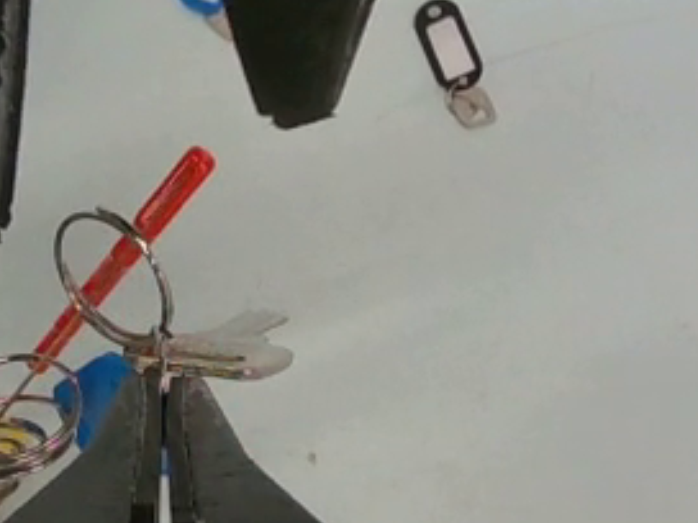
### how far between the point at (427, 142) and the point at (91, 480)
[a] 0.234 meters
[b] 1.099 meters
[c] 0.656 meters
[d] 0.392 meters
d

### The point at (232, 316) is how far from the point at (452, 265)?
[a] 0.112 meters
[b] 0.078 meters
a

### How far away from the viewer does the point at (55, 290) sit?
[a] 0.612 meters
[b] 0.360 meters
b

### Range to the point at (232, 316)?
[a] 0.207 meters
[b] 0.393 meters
b

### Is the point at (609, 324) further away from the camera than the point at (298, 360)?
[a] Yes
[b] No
a

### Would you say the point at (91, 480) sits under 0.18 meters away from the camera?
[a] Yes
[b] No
a

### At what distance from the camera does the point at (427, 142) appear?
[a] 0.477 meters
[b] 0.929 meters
a

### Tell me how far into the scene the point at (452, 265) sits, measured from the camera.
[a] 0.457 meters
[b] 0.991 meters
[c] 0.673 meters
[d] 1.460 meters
a

